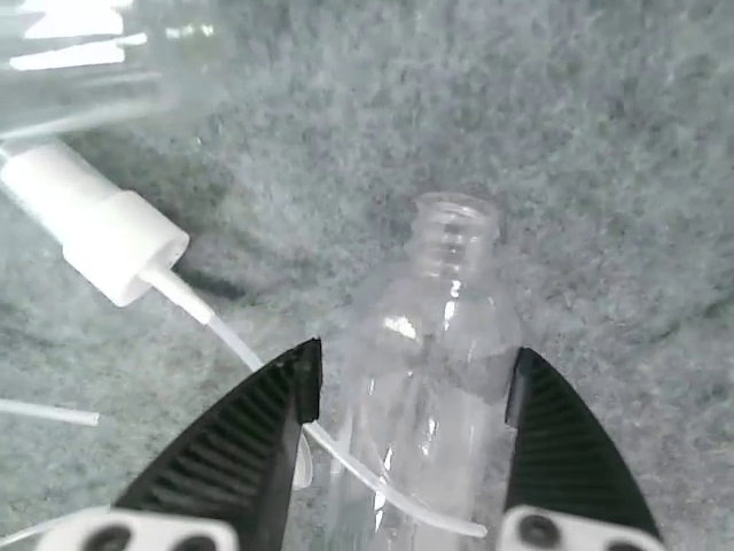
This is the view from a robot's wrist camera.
(1) What is the depth value of pixel 546,285? Reply in plain English.
Solution: 14.3 centimetres or so.
(2) Depth reading at pixel 588,263? Reply in plain English.
Solution: It's about 13.9 centimetres away.
(3) the depth at pixel 514,21? Reply in plain English.
Solution: It's roughly 11.1 centimetres from the lens.
(4) camera to pixel 123,36 distance pls
Reply in plain English.
Solution: The camera is 11.6 centimetres from pixel 123,36.
(5) How far would I have to move to get from pixel 123,36 to pixel 168,369 in a straight line? Reply in plain English.
Solution: About 9.7 centimetres apart.
(6) How far do you reckon pixel 588,263 is from pixel 567,118? Reply in plain English.
Solution: Close to 4.0 centimetres.
(7) Depth reading at pixel 567,118? Reply in plain English.
Solution: Its depth is about 11.9 centimetres.
